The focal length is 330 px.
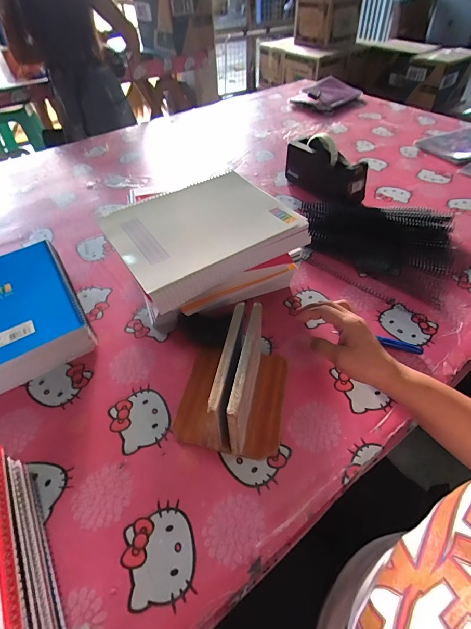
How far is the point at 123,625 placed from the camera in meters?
0.31

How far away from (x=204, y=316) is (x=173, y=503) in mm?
270

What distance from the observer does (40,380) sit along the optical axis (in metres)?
0.48

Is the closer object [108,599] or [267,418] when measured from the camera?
[108,599]

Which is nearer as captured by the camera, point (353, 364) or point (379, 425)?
point (353, 364)

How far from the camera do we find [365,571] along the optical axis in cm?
36.2

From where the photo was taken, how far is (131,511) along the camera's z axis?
370mm

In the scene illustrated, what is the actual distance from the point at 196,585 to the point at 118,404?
0.23 meters

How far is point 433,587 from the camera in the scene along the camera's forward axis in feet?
0.67

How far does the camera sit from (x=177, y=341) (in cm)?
51.9

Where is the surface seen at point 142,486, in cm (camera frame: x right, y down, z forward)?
(-10.9, 20.1, 38.7)

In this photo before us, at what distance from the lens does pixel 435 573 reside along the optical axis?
0.21 m

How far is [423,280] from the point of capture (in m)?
0.59

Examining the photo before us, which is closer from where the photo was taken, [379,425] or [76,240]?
[379,425]

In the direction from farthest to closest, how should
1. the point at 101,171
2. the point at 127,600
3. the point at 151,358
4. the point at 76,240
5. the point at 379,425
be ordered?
the point at 101,171
the point at 76,240
the point at 151,358
the point at 379,425
the point at 127,600

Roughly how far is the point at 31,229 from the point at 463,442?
2.850 feet

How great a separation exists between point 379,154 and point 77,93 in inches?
52.65

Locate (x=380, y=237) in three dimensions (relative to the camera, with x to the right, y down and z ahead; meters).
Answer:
(0.285, -0.151, 0.650)

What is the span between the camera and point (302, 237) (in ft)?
1.58

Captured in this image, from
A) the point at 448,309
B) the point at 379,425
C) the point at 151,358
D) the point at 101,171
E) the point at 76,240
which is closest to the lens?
the point at 379,425

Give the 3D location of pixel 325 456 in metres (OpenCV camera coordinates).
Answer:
(0.109, 0.173, 0.403)

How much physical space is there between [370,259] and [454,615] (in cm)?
53.7
